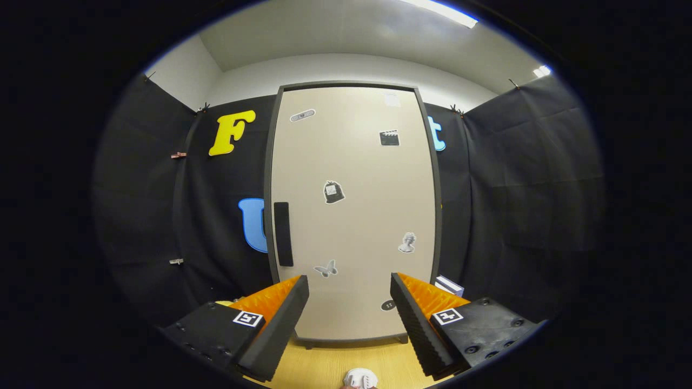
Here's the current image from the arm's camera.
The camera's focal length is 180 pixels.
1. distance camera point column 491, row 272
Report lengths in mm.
674 mm
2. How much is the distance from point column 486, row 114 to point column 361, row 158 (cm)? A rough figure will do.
101 cm
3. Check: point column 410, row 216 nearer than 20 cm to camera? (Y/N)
N
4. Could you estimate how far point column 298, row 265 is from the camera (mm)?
342 mm
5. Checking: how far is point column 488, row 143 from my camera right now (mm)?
744 mm
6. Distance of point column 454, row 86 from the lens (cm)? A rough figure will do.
95 cm
